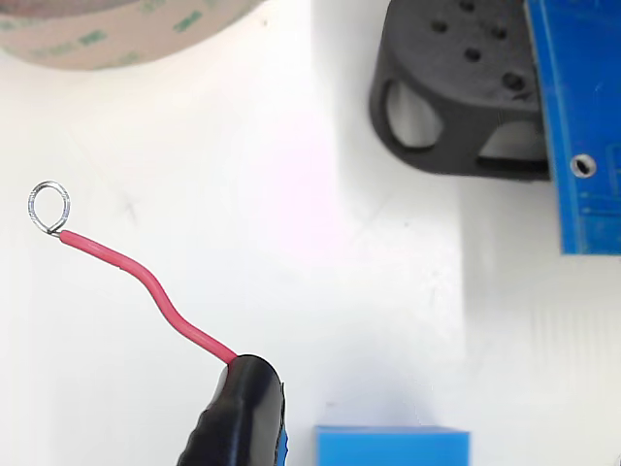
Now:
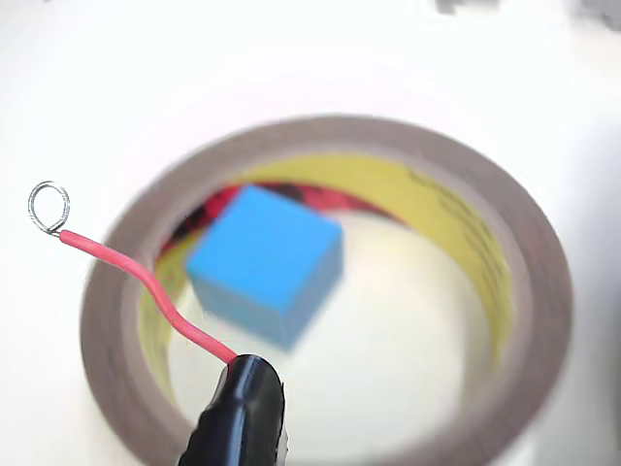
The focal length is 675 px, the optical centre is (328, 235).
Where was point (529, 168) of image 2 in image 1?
out of view
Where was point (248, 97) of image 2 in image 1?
out of view
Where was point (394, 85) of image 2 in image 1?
out of view
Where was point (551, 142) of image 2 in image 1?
out of view
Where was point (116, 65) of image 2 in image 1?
out of view
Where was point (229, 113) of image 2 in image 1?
out of view
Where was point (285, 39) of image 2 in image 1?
out of view
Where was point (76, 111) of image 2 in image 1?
out of view
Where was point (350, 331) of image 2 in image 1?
out of view
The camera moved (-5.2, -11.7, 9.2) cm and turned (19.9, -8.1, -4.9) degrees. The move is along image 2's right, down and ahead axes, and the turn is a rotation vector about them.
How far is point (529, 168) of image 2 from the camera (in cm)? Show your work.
Match in image 1: out of view, so can't triangulate
Estimated depth ≈ 35.0 cm
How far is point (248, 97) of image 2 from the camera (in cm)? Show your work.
Match in image 1: out of view, so can't triangulate
Estimated depth ≈ 39.2 cm
